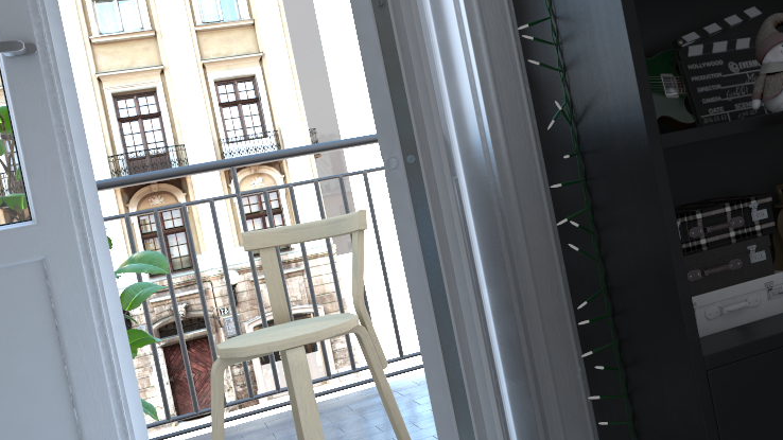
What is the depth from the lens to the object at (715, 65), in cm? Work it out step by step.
Opposite edges: (720, 19), (720, 122)
Real span across the line of sight ≈ 17.8 cm
Span in pixels = 122 - 19 = 103 px
Focal length ≈ 940 px
Depth = focal length * real span / span in pixels = 940 * 17.8 / 103 = 162.4 cm
